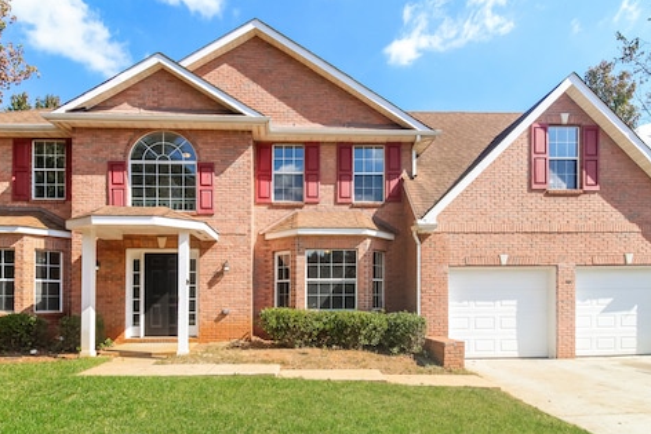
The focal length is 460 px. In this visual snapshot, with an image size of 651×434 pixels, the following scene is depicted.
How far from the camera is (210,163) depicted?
1228cm

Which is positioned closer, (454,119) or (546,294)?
(546,294)

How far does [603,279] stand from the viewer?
12.5 metres

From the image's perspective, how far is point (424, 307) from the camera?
38.9 ft

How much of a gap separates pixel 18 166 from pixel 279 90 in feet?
25.5

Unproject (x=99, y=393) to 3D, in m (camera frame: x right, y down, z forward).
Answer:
(-3.56, 2.77, 7.20)

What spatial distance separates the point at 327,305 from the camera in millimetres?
12426

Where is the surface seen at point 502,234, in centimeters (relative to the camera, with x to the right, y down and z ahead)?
(454, 44, 1219)

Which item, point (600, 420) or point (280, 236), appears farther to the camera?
point (280, 236)

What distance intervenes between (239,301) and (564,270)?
8.47m

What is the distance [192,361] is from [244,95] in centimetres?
778

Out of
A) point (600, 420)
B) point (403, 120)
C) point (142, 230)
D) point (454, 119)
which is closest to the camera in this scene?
point (600, 420)

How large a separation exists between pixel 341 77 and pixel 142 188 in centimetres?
654

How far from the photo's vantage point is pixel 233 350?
11.1m

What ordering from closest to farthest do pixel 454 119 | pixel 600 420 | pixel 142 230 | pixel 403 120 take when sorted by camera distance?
pixel 600 420, pixel 142 230, pixel 403 120, pixel 454 119

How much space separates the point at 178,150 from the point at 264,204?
2828mm

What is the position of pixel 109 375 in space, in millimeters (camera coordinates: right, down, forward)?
(-4041, 2953, 8540)

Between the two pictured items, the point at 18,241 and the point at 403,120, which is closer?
the point at 18,241

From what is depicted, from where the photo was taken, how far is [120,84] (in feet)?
38.8

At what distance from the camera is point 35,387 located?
7.46 meters

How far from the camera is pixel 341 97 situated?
13.9 m

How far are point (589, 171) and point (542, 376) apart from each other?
18.6 feet

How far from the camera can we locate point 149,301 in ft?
41.1
